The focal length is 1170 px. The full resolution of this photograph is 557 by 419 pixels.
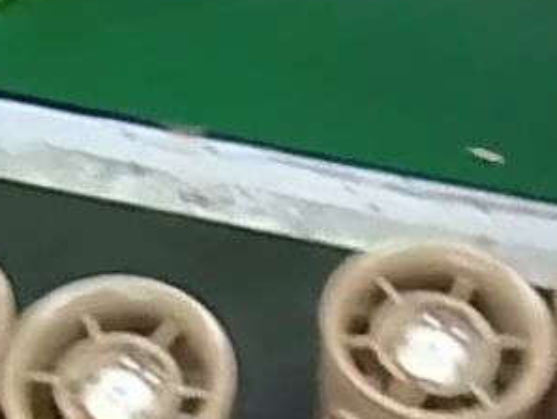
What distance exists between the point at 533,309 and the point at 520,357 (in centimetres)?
1.3

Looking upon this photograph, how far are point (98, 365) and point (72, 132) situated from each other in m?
0.14

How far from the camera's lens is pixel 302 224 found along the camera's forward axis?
397mm

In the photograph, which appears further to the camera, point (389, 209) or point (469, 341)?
point (389, 209)

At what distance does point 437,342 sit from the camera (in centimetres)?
31.3

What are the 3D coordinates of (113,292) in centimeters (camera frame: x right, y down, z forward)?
(-4.3, 2.1, 30.2)

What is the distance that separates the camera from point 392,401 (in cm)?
29.3

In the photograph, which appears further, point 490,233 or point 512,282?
point 490,233

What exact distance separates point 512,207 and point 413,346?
112 millimetres

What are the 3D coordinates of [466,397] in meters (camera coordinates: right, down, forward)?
(0.047, 0.047, 0.304)

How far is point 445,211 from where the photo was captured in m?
0.41

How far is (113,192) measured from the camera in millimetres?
409

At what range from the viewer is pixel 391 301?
0.32 meters

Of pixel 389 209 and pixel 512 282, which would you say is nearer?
pixel 512 282

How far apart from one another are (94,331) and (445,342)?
0.09m

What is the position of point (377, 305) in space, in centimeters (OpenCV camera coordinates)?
(2.7, 2.6, 32.1)

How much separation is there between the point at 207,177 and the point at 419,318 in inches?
4.72

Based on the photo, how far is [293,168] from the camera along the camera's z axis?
418 mm

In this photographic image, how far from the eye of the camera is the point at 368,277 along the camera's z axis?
1.051 ft

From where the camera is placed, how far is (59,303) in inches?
11.63

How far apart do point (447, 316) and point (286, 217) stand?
0.315 feet
